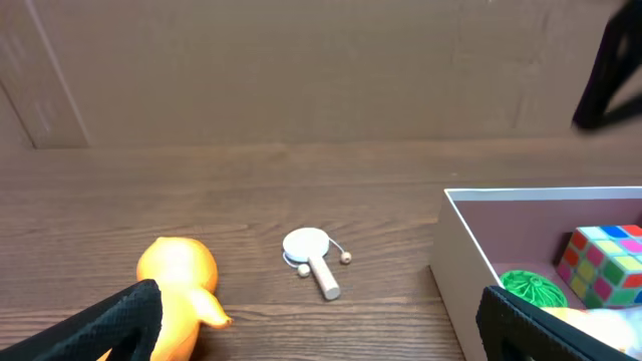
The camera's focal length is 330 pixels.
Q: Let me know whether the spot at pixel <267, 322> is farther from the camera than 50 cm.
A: Nope.
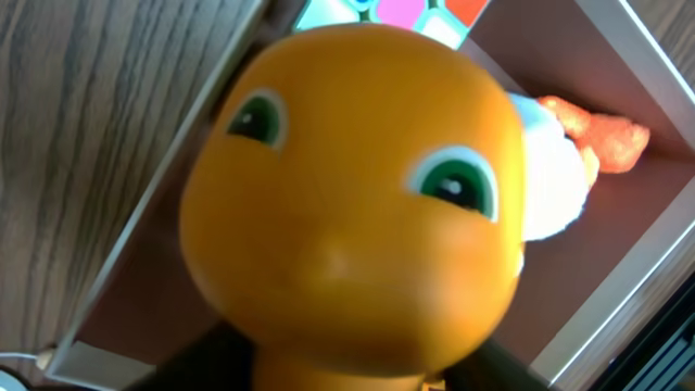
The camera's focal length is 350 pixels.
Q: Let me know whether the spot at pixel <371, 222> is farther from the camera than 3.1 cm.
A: Yep.
